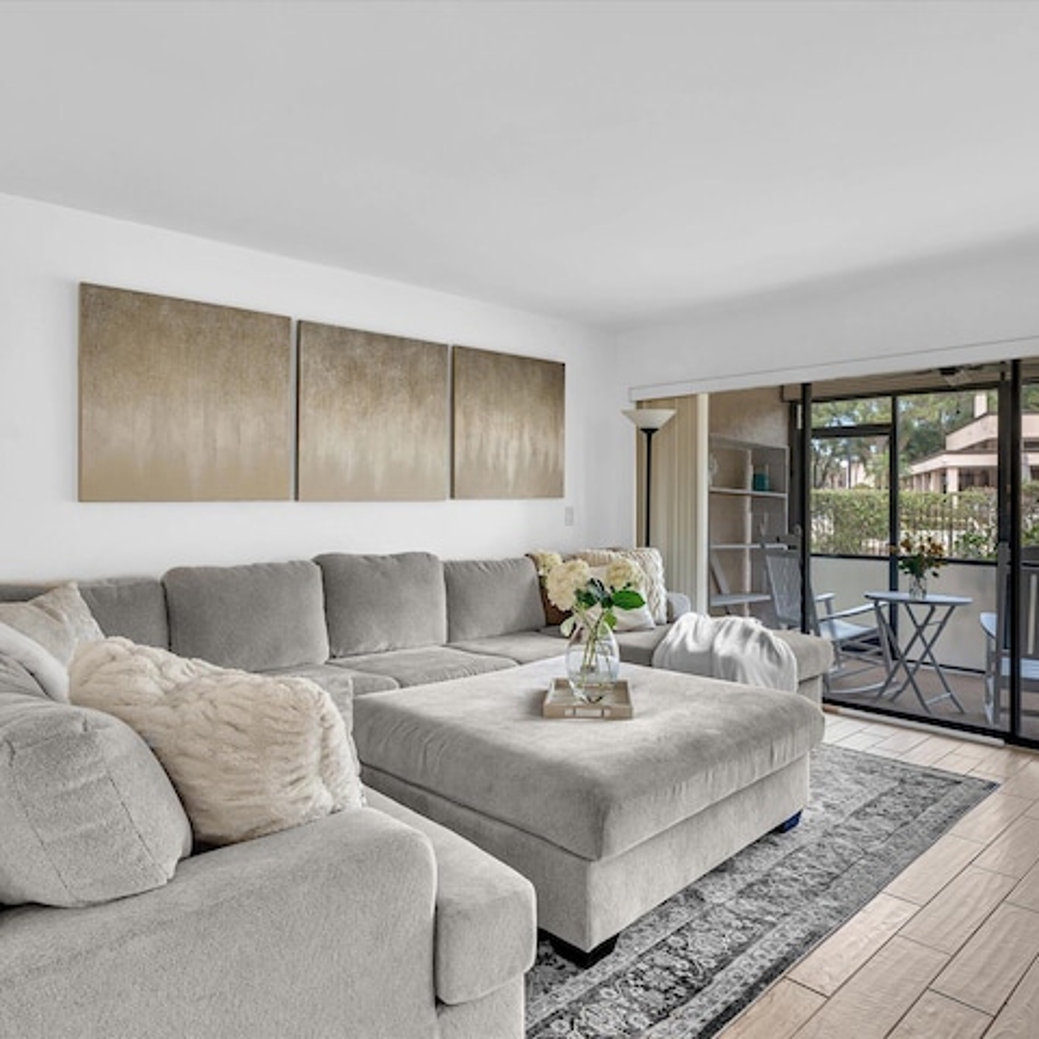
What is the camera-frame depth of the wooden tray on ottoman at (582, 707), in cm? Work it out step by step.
Edges: (543, 700), (632, 702)
Actual size across the line of sight: about 29.6 cm
Apparent size = sqrt((632 - 543)^2 + (702 - 700)^2) = 89 px
Focal length: about 810 px
Distance = focal length * actual size / apparent size = 810 * 29.6 / 89 = 269.4 cm
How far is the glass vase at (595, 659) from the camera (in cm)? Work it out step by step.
Edges: (595, 624), (595, 705)
Actual size across the line of sight: about 28.5 cm
Apparent size = 705 - 624 = 81 px
Distance = focal length * actual size / apparent size = 810 * 28.5 / 81 = 285.0 cm
